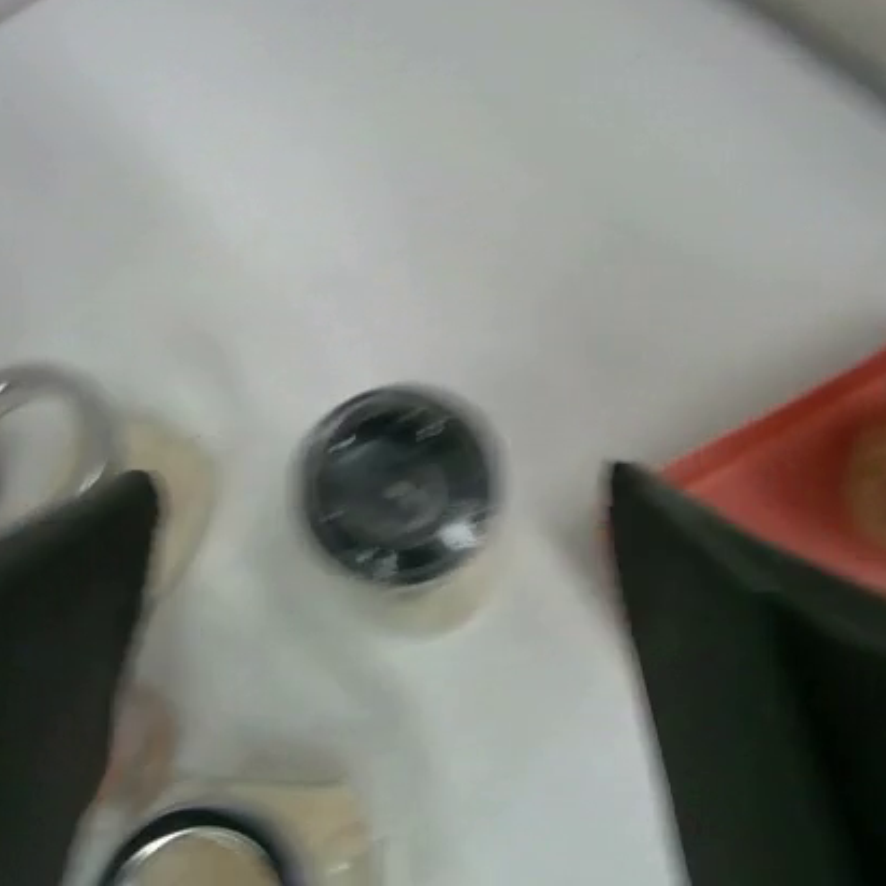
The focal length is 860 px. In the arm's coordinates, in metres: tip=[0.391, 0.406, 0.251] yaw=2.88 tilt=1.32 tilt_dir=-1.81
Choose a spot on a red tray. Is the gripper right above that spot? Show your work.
Red tray: pixel (768, 475)
Spot straight below the gripper: (438, 657)
Error right in the image ≈ 0.145 m
Error up in the image ≈ 0.072 m
Image right, in the arm's axes = (cos(yaw), sin(yaw)) = (cos(2.88), sin(2.88)) = (-0.966, 0.259)
Image up, in the arm's axes = (-sin(yaw), cos(yaw)) = (-0.259, -0.966)
Move = error right · image right + error up · image up = 0.145 · (-0.966, 0.259) + 0.072 · (-0.259, -0.966) = (-0.159, -0.032) m
New position = tip + move = (0.391, 0.406) + (-0.159, -0.032) = (0.232, 0.374) m
Distance to move = √((-0.159)² + (-0.032)²) = 0.162 m
Lined up (within 0.02 m)? 0.162 ≥ 0.02, so no
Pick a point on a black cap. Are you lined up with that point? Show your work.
Black cap: pixel (399, 486)
Spot straight below the gripper: (438, 657)
Error right in the image ≈ -0.005 m
Error up in the image ≈ 0.032 m
Image right, in the arm's axes = (cos(yaw), sin(yaw)) = (cos(2.88), sin(2.88)) = (-0.966, 0.259)
Image up, in the arm's axes = (-sin(yaw), cos(yaw)) = (-0.259, -0.966)
Move = error right · image right + error up · image up = -0.005 · (-0.966, 0.259) + 0.032 · (-0.259, -0.966) = (-0.003, -0.032) m
New position = tip + move = (0.391, 0.406) + (-0.003, -0.032) = (0.388, 0.374) m
Distance to move = √((-0.003)² + (-0.032)²) = 0.032 m
Lined up (within 0.02 m)? 0.032 ≥ 0.02, so no
